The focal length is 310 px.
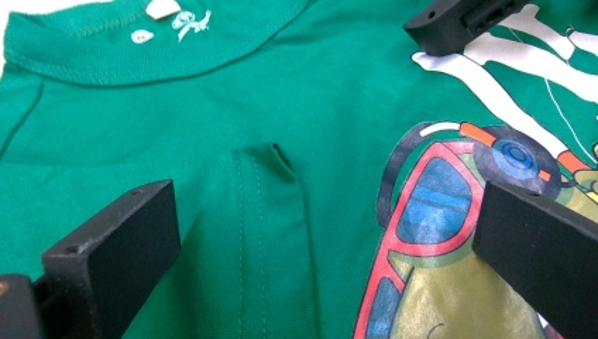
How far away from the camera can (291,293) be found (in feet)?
0.26

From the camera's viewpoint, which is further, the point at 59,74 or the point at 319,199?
the point at 59,74

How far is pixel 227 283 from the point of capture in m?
0.08

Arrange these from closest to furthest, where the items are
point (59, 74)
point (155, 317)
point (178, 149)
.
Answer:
point (155, 317) < point (178, 149) < point (59, 74)

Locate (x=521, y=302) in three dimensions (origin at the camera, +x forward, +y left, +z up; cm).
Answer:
(7.8, -5.7, -3.4)

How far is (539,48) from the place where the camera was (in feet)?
0.39

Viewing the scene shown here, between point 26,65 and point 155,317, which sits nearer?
point 155,317

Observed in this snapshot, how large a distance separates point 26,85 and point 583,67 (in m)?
0.21

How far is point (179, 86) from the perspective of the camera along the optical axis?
11.9cm

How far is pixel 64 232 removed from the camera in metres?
0.09

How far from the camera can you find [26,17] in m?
0.14

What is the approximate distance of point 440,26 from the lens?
102 millimetres

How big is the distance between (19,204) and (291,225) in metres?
0.09

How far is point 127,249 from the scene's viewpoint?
0.207 ft

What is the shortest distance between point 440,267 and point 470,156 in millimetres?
38

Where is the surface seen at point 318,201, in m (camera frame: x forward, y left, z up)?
(0.092, -0.006, -0.009)

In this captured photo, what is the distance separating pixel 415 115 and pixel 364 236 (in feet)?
0.15

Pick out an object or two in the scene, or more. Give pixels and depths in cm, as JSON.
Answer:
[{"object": "printed sunglasses", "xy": [429, 205], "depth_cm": 9.0}, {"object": "folded sleeve hem", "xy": [264, 184], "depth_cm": 9.3}]
